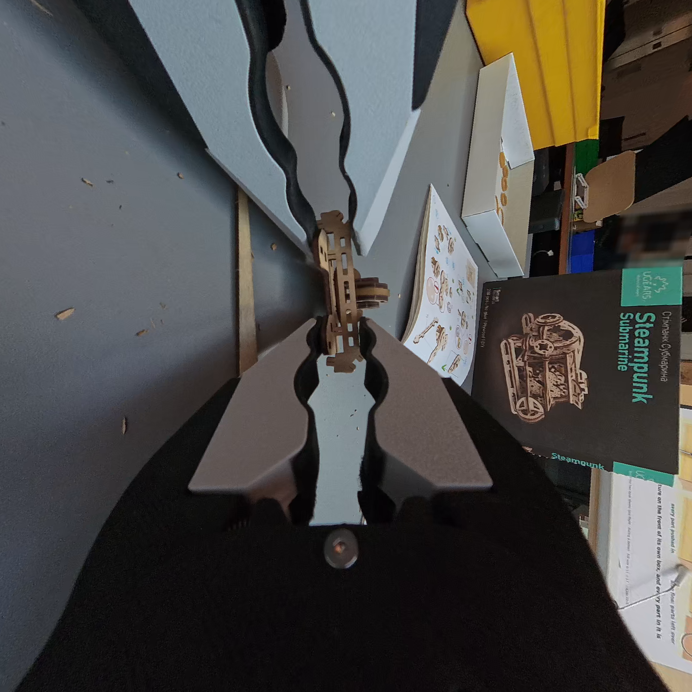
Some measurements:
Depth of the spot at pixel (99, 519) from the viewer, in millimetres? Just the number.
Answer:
90
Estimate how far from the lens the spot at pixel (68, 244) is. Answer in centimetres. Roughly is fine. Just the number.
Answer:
8
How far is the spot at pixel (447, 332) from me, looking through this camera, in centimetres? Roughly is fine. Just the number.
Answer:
26
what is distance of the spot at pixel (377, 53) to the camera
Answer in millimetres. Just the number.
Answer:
73
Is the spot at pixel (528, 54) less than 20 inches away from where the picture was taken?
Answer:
Yes.
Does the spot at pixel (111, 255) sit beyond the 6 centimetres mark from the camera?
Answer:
Yes.
